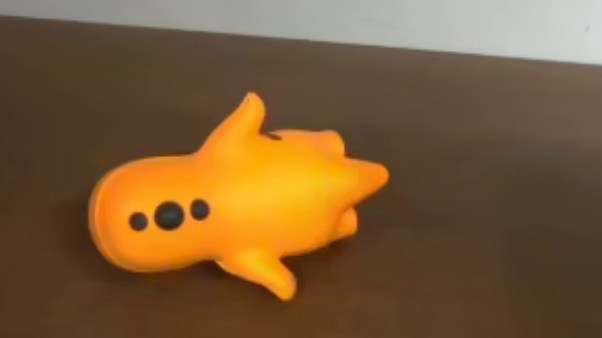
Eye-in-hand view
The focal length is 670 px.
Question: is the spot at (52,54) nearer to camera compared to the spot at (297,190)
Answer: No.

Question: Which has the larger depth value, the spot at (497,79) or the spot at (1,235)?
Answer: The spot at (497,79).

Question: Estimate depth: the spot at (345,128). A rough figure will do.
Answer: Approximately 49 centimeters.

